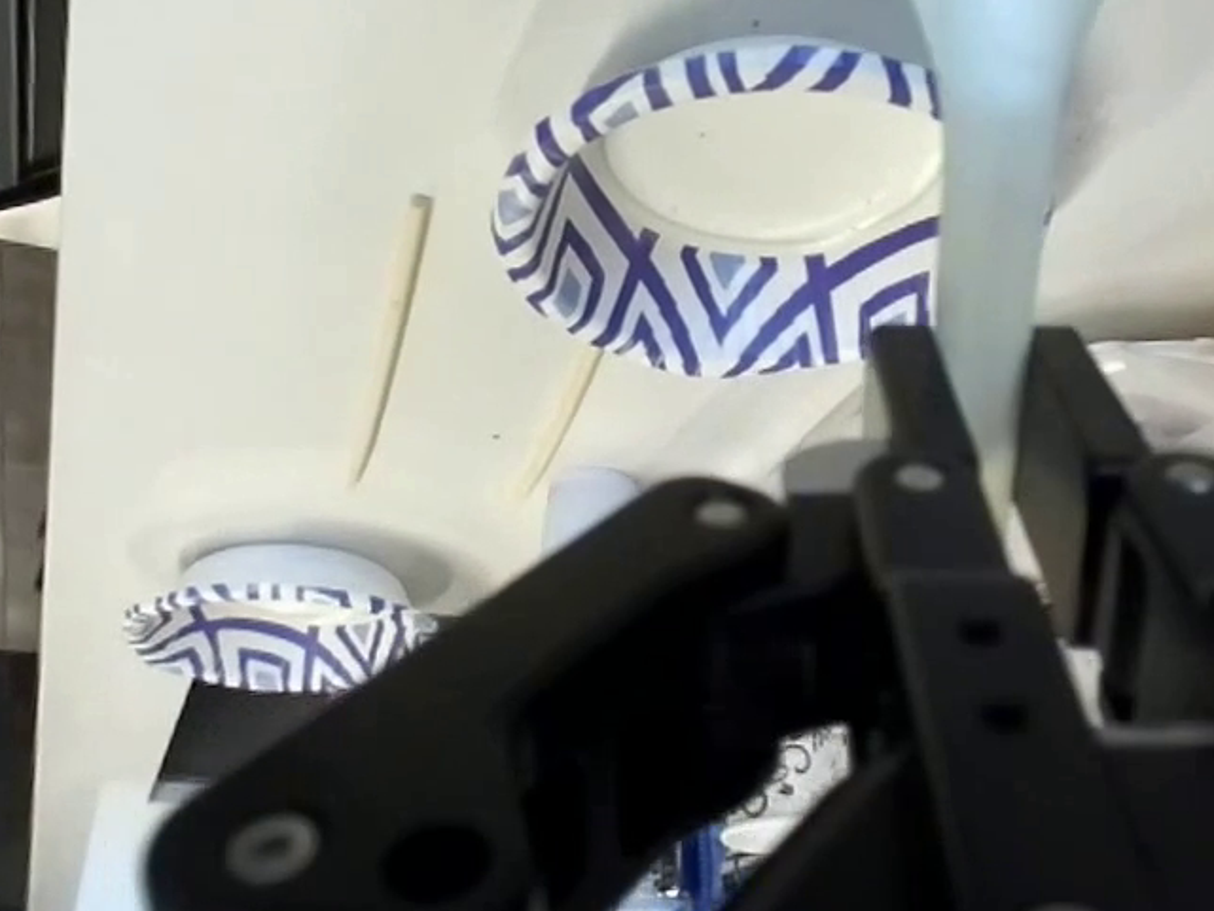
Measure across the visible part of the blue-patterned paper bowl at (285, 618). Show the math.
Actual size ≈ 13.8 cm
Opposite edges: (124, 619), (430, 619)
Size in the image = 430 - 124 = 306 px
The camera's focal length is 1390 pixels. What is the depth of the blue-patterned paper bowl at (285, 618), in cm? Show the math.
Depth = focal length × actual size / size in the image = 1390 × 13.8 / 306 = 62.7 cm
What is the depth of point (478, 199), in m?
0.421
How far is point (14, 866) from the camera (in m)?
5.948
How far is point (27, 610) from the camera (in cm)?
354.6
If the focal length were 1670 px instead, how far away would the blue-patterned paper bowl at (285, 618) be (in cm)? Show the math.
Depth = focal length × actual size / size in the image = 1670 × 13.8 / 306 = 75.3 cm
